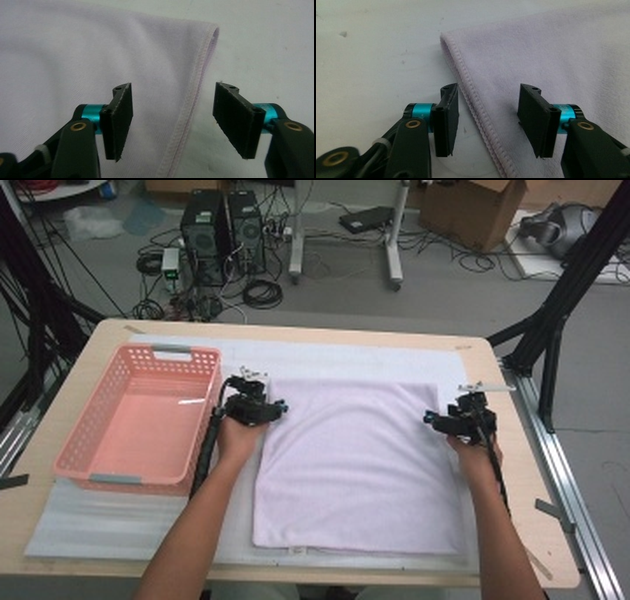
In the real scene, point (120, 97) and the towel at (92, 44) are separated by eleven centimetres, point to point.
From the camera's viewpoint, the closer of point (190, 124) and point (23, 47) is point (190, 124).
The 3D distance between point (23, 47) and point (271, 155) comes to twenty-three centimetres.
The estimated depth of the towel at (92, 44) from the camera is seventeen centimetres.
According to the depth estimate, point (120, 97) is eight centimetres from the camera.
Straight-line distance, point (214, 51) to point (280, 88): six centimetres.
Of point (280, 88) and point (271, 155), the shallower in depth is point (271, 155).
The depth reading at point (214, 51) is fifteen centimetres.
